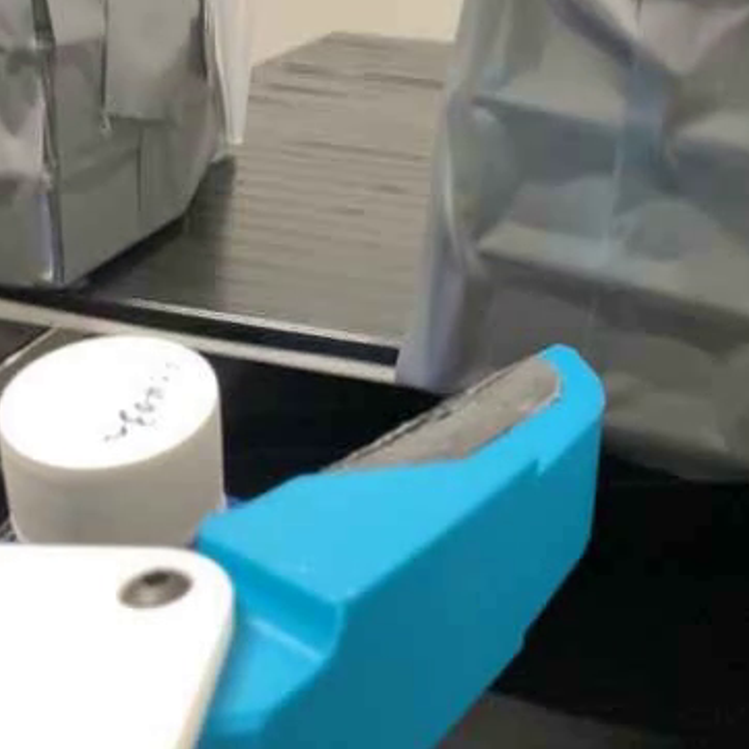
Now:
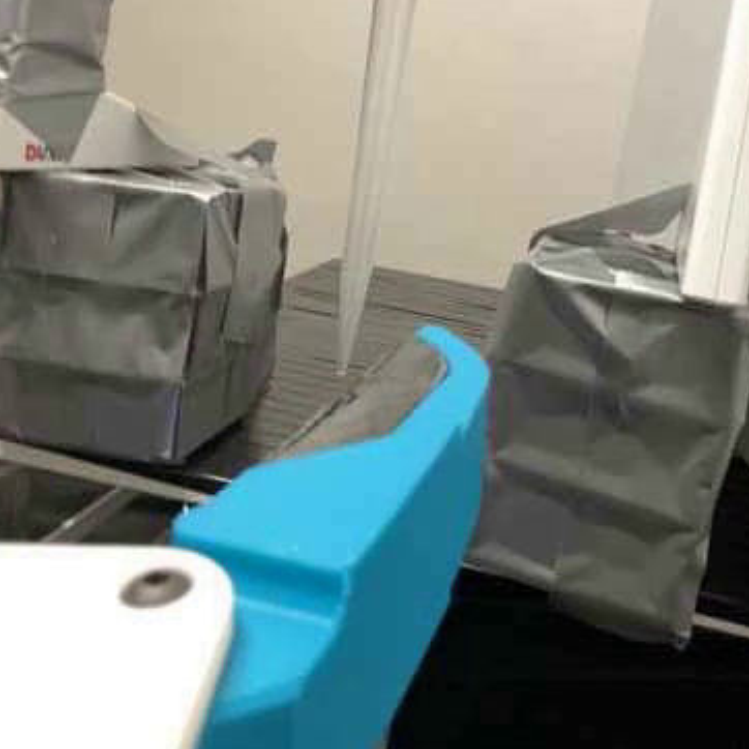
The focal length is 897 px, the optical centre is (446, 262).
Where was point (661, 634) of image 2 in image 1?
[734, 473]
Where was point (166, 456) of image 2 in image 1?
[50, 277]
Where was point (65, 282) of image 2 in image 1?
out of view
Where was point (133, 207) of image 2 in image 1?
out of view
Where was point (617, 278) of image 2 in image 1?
out of view
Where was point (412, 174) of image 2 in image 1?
out of view
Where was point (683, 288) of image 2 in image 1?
out of view
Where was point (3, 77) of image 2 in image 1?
out of view
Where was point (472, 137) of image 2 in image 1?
out of view
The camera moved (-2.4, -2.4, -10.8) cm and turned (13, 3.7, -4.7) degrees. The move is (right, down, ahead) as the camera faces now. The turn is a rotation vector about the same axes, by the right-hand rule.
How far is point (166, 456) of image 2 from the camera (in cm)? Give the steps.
Match in image 1: (50, 277)
Lens distortion: small
With the camera's turn undone = (50, 277) rotated by (-13, -3.7, 4.7) degrees = (-42, 451)
Shift in x = -42 - 166 = -208 px
Pixels from centre = -42 - 446 = -488 px
Depth = (focal length * move right - pixels from centre * move ahead) / shift = (897 * (-2.4) - (-488) * (-10.8)) / (-208) = (-2152.8 - 5270.4) / (-208) = -7423.2 / (-208) = 35.7 cm
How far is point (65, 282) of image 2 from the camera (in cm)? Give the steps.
Match in image 1: out of view, so can't triangulate
Depth: about 35.9 cm
